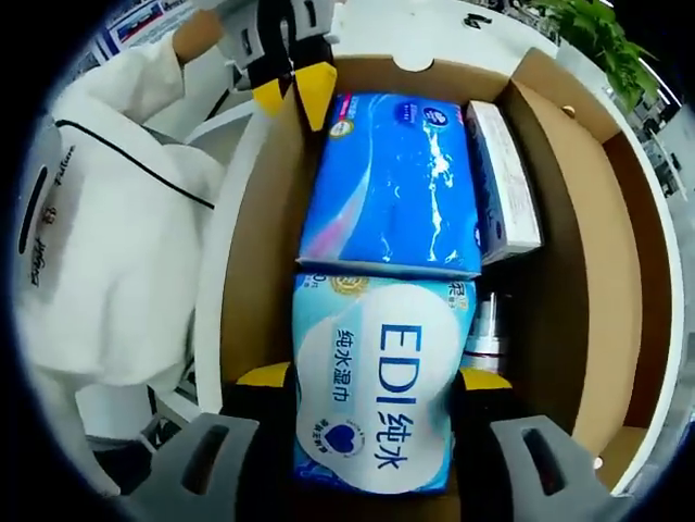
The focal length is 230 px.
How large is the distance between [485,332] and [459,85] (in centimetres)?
17.7

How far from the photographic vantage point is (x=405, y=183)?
0.115m

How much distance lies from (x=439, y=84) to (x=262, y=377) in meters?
0.211

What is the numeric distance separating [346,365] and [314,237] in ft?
0.206

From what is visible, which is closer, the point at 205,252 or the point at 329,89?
the point at 329,89

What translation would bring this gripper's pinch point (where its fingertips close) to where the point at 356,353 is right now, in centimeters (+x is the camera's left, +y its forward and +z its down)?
(1.5, -3.2, -1.7)

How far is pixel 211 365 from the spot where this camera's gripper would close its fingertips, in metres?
0.150

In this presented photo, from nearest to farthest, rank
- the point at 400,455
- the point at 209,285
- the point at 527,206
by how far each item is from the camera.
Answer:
the point at 400,455 → the point at 527,206 → the point at 209,285

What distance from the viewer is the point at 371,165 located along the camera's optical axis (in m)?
0.118

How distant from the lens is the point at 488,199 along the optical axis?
11.6 centimetres

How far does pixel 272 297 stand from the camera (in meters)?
0.112

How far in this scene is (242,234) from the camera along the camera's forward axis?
87 mm

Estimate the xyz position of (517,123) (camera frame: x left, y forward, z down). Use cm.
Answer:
(-10.7, 11.0, -9.9)

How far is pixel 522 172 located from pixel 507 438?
13.9cm

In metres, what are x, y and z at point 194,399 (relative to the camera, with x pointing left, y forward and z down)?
(0.219, 0.197, 0.172)

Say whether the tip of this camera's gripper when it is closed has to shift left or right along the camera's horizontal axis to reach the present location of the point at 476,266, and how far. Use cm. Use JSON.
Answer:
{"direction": "right", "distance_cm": 4.5}

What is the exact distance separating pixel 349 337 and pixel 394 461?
0.224ft

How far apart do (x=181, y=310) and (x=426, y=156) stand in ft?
0.815

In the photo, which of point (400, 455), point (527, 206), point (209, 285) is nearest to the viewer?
point (400, 455)

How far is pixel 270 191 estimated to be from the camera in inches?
4.19

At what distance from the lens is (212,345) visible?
0.515 ft

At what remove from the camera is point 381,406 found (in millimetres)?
88

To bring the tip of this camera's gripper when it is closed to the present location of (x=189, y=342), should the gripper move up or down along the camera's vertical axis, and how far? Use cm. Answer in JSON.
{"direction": "down", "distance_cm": 2.7}

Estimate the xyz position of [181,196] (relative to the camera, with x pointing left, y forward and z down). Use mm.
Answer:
(195, 179, -75)

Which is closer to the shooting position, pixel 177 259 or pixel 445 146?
pixel 445 146

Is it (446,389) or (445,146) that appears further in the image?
(445,146)

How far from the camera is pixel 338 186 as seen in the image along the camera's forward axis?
116 millimetres
